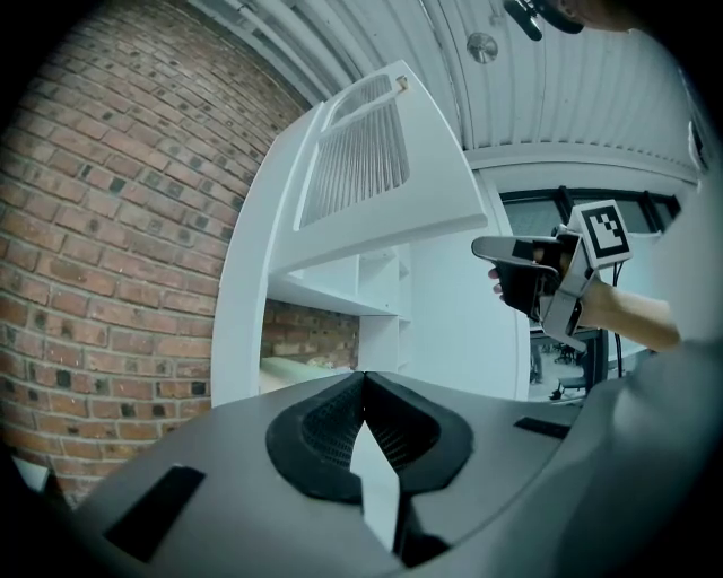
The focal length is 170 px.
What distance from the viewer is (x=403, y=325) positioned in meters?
1.080

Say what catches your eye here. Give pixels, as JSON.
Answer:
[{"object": "brick wall", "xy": [102, 225]}]

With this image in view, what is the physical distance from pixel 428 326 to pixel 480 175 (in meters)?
1.556

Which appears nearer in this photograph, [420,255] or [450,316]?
[450,316]

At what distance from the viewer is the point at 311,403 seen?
0.067 meters

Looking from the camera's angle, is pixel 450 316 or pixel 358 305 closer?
pixel 358 305

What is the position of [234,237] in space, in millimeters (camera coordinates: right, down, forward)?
(-350, -138, 393)

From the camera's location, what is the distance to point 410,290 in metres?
1.128

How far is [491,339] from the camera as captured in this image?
998 mm

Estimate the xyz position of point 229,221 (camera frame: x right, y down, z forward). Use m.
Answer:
(-0.427, -0.214, 0.450)

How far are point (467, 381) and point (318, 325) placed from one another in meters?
1.091

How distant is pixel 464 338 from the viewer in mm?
1092

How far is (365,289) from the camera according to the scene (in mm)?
952

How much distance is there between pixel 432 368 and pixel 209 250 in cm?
141.7

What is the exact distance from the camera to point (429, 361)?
1.171 meters

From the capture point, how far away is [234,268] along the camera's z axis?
1.102ft

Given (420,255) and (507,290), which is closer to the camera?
(507,290)

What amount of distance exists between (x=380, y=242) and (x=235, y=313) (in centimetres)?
30.2
